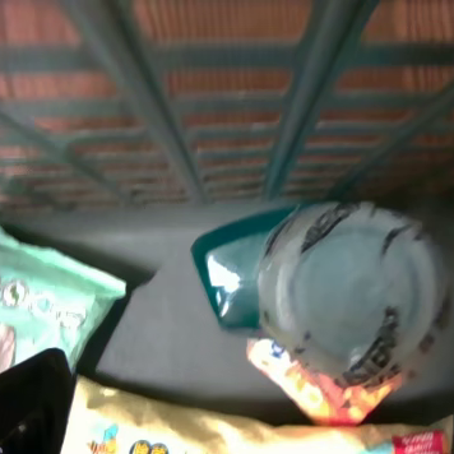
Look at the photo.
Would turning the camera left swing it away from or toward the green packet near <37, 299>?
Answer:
toward
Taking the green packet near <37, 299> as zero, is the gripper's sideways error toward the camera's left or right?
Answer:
right
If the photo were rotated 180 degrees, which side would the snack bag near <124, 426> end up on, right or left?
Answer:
right
